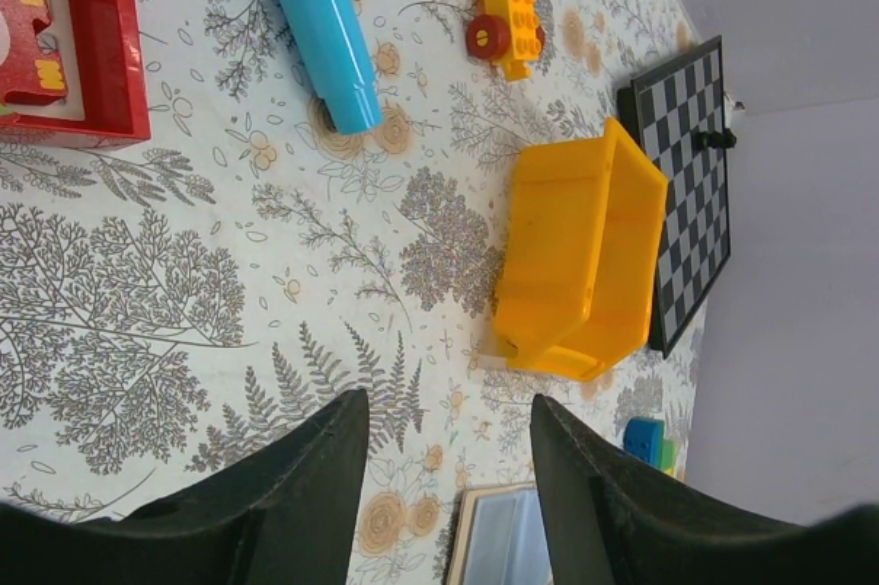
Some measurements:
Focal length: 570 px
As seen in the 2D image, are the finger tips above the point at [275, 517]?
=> yes
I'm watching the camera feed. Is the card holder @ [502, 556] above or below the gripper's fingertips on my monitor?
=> below
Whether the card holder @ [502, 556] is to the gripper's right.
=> yes
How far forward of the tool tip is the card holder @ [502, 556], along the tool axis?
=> around 2.9 inches
